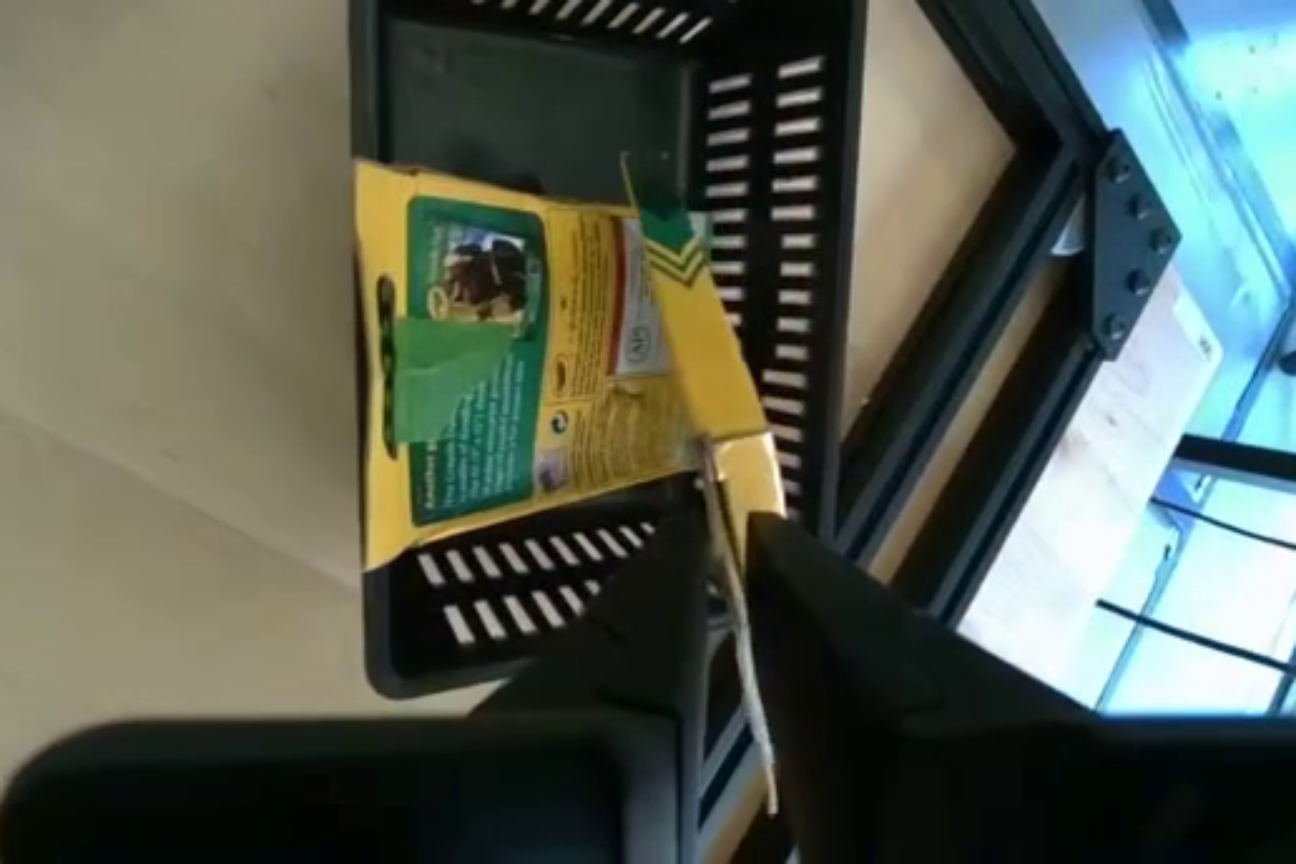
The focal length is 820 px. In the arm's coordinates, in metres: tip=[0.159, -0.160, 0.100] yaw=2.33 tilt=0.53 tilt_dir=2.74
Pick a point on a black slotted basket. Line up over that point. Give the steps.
Black slotted basket: at (764, 111)
Going straight down, the gripper lands at: (543, 448)
Error right in the picture ~ 0.067 m
Error up in the picture ~ 0.077 m
Picture right, in the arm's axes = (cos(yaw), sin(yaw)) = (cos(2.33), sin(2.33)) = (-0.688, 0.725)
Picture up, in the arm's axes = (-sin(yaw), cos(yaw)) = (-0.725, -0.688)
Move = error right * picture right + error up * picture up = 0.067 * (-0.688, 0.725) + 0.077 * (-0.725, -0.688) = (-0.102, -0.004) m
Target = tip + move = (0.159, -0.160) + (-0.102, -0.004) = (0.057, -0.164) m
Length of the move = sqrt((-0.102)**2 + (-0.004)**2) = 0.102 m
Lined up before moving (within 0.02 m)? 0.102 >= 0.02, so no
